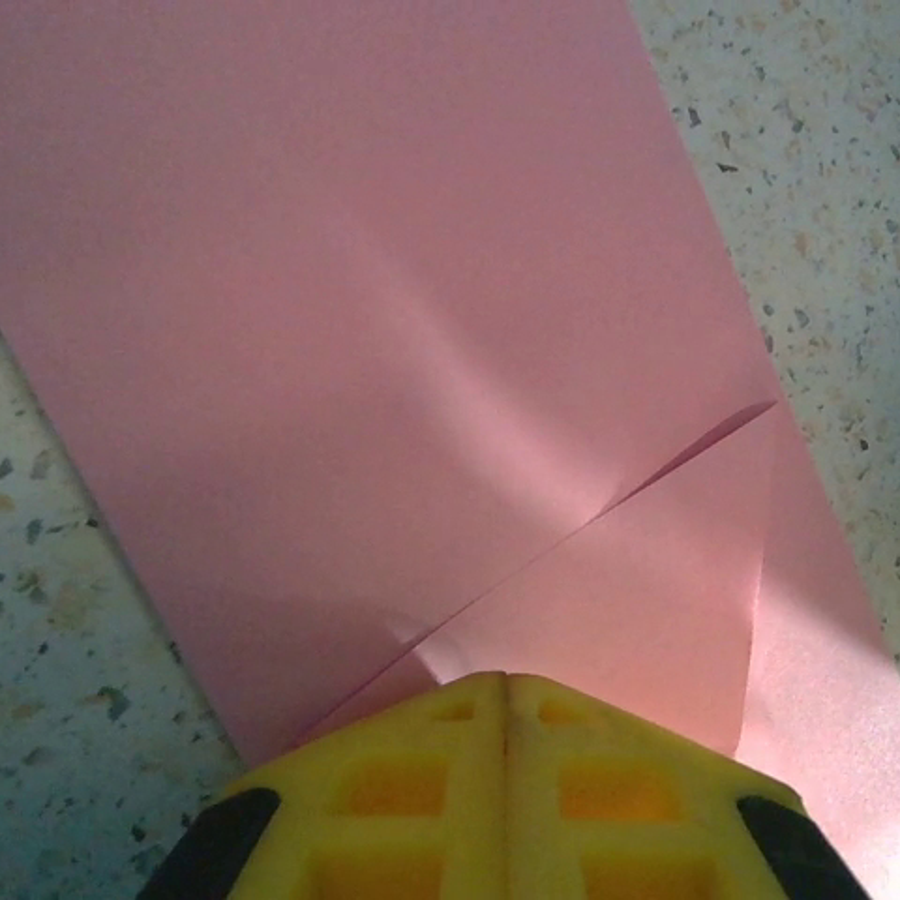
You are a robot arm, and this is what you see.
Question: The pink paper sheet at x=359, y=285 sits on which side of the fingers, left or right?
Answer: Should be left.

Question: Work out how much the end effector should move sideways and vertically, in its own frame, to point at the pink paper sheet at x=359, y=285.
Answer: Shift 1.9 cm to the left and 4.9 cm up.

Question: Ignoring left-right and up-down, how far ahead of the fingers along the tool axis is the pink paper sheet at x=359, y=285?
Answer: Estimated 1 inch.

